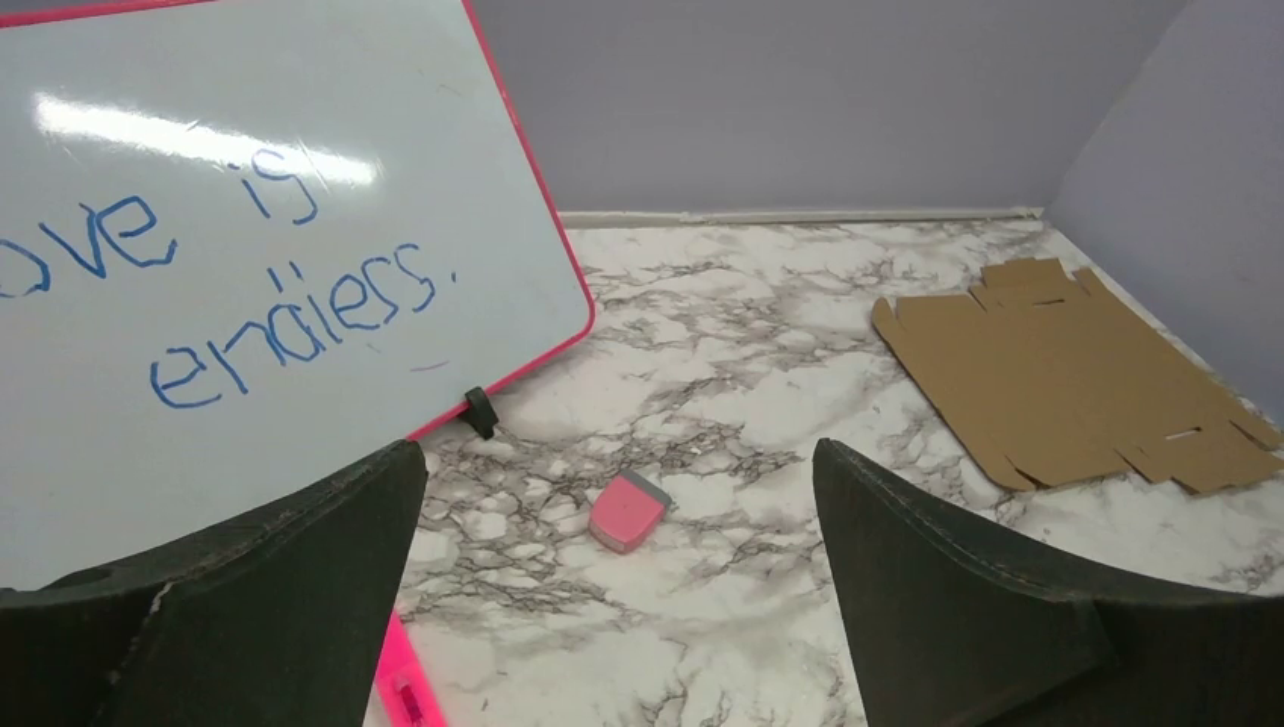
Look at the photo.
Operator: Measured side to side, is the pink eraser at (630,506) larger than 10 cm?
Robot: No.
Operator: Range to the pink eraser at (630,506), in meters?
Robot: 0.459 m.
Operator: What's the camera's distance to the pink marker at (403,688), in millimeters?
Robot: 362 mm.
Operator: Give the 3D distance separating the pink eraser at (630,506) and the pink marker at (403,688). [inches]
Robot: 7.0 in.
